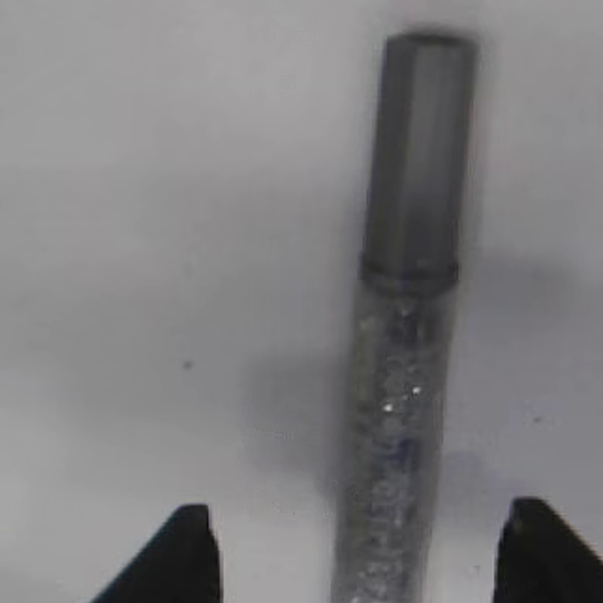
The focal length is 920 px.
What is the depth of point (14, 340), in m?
0.15
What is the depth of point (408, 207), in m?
0.12
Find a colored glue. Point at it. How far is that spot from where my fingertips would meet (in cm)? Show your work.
Where the fingertips would meet: pixel (352, 529), depth ≈ 12.1 cm
Colored glue: pixel (395, 485), depth ≈ 13.7 cm
Ahead = object depth - fingertip depth = 13.7 - 12.1 = 1.6 cm
Right of the fingertips ≈ 0.6 cm
Down from the fingertips ≈ -0.3 cm
Straight-line distance = √(ahead² + right² + down²) = √(1.6² + 0.6² + (-0.3)²) = 1.7 cm
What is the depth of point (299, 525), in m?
0.16
